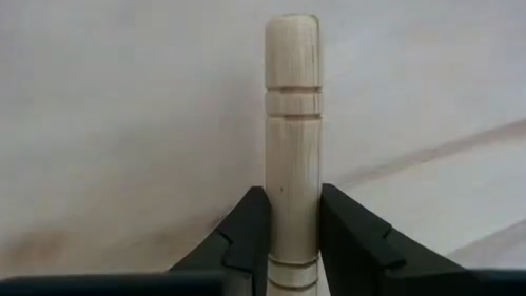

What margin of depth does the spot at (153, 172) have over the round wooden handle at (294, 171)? 3 cm
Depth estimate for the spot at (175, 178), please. 12 cm
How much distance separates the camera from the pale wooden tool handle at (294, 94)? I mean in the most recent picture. 9 cm
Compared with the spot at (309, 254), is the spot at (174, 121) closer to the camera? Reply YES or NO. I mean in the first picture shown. NO
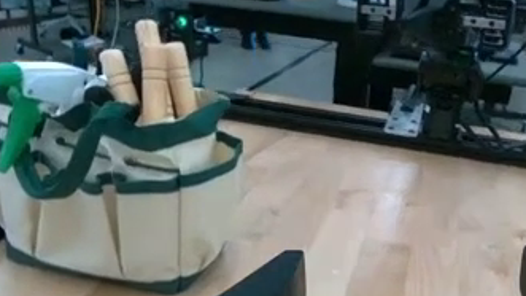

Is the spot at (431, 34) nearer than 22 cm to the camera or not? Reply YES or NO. NO
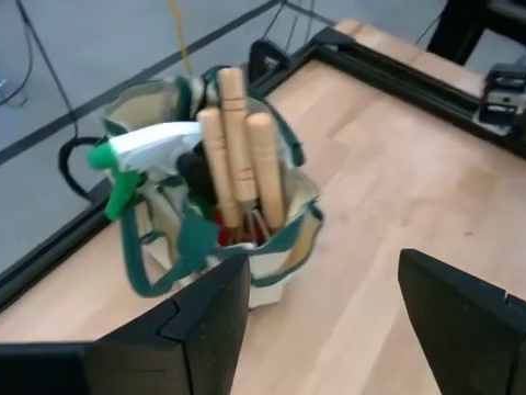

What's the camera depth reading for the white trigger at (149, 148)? 25 cm
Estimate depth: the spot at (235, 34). 227 cm
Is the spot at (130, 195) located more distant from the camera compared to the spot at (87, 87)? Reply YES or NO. NO
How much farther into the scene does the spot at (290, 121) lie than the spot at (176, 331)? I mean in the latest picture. 45 cm
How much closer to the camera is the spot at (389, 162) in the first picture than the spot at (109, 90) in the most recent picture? 169 cm
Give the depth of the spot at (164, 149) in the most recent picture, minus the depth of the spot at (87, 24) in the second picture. -462 cm
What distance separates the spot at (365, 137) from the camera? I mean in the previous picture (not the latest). 76 cm
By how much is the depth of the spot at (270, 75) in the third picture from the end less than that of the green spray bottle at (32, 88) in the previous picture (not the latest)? 29 cm
